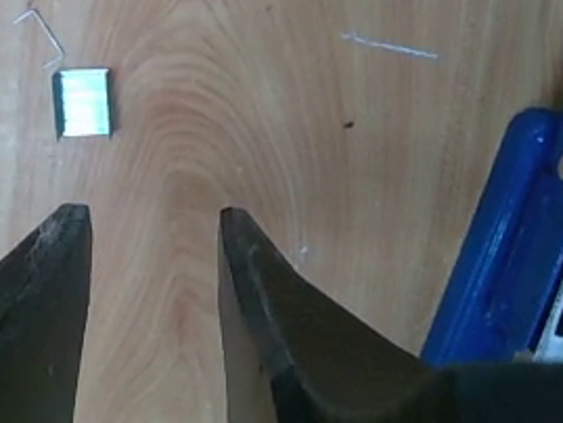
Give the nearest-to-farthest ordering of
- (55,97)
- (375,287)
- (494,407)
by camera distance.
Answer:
(494,407) → (55,97) → (375,287)

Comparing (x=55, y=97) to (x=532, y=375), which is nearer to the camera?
(x=532, y=375)

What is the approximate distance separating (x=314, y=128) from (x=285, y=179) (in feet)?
0.046

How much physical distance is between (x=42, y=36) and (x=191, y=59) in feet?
0.113

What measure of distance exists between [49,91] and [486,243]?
0.356ft

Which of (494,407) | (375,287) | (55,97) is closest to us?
(494,407)

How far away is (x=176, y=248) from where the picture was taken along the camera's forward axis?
0.662 ft

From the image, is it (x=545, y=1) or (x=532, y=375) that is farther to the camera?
(x=545, y=1)

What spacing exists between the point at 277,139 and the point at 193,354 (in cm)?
6.2

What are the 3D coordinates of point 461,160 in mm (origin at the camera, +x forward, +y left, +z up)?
(198, -42, 13)

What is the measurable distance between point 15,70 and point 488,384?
0.166 meters

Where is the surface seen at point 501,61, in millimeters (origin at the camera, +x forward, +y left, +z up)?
(190, -50, 34)

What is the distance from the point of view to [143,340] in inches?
8.31

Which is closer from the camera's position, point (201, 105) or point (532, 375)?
point (532, 375)

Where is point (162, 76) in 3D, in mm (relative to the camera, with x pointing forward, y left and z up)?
(185, 28, 31)

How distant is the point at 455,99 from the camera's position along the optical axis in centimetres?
19.2

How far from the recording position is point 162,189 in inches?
7.69

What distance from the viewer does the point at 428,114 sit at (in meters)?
0.193

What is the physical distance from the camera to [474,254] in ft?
0.663

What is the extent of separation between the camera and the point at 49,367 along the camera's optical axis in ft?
0.359

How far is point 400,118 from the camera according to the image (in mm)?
193

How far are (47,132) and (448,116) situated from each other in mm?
94

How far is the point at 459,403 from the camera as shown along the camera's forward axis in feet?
0.118
